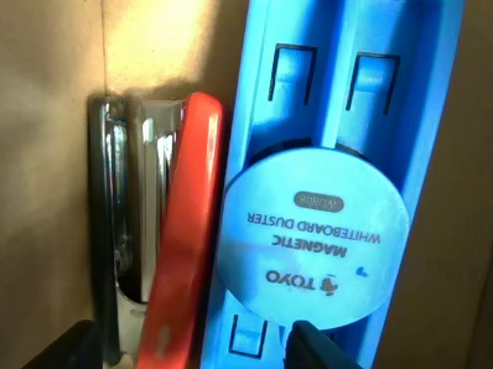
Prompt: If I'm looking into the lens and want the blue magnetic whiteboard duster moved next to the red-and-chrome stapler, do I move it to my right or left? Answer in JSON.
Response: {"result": "right"}

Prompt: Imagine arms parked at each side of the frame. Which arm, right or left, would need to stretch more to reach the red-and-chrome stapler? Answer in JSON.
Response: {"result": "right"}

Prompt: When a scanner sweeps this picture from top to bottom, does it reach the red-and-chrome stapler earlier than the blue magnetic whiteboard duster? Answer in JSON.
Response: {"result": "no"}

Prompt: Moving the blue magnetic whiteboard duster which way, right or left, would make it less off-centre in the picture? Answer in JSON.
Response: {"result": "left"}

